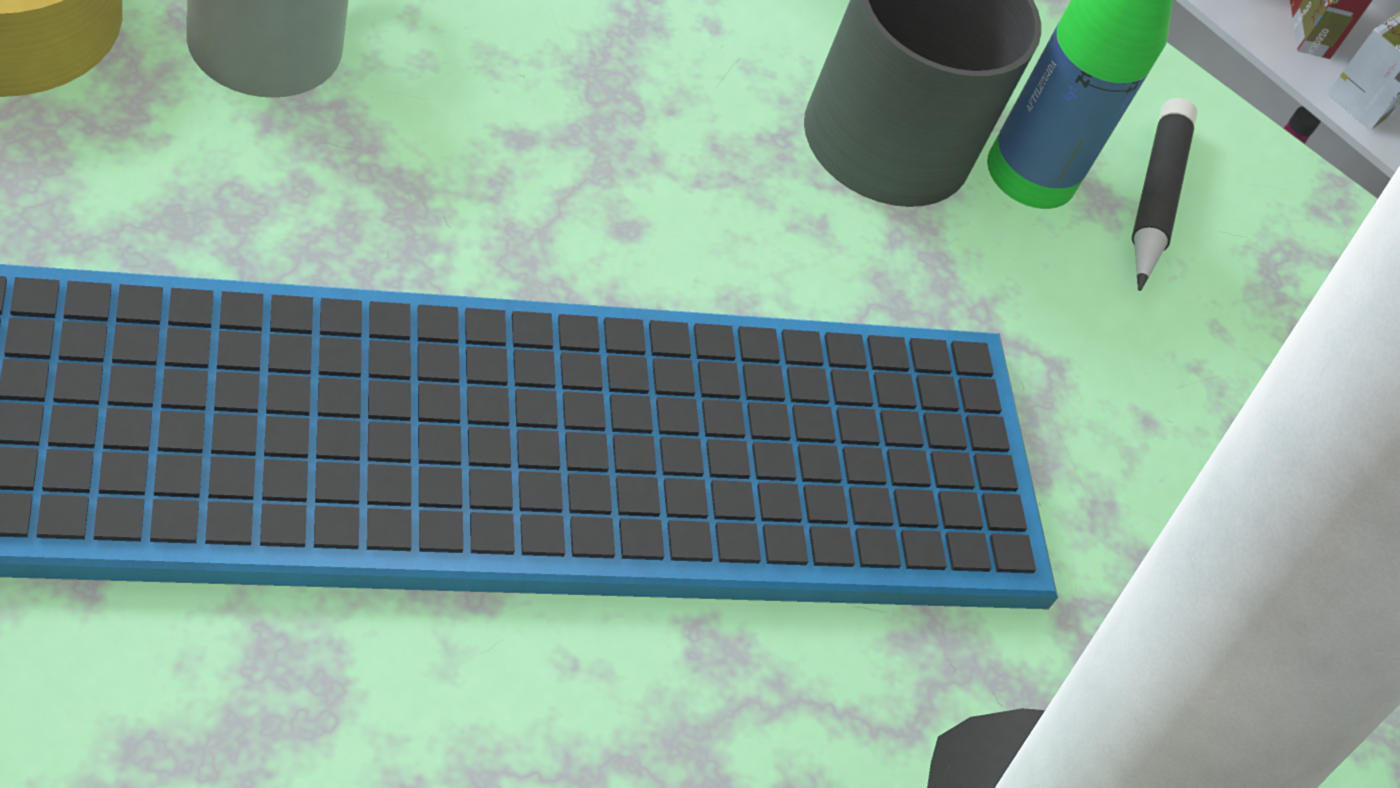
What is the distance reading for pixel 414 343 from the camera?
28.84 inches

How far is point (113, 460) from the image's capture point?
669 millimetres

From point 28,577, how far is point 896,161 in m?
0.407

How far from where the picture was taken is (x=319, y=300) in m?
0.733

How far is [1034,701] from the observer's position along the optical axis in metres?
0.723

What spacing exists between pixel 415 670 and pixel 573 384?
134 millimetres

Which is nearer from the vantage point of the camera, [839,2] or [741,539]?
[741,539]

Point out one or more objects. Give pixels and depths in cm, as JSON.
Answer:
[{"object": "marker", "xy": [1162, 185], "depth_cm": 88.0}]

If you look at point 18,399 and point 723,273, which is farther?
point 723,273

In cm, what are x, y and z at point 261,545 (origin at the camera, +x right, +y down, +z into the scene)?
(-15.8, 5.4, 66.7)

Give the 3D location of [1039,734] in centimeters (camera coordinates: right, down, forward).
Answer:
(9.0, 9.1, 49.4)

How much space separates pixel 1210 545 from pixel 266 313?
44.0 cm

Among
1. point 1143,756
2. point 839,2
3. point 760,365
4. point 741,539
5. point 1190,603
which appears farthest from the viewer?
point 839,2

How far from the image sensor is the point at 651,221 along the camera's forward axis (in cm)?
81.6

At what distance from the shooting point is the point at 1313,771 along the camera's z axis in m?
0.419

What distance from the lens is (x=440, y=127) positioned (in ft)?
2.682

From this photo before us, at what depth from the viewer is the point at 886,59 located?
794 millimetres

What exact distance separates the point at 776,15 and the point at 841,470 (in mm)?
271
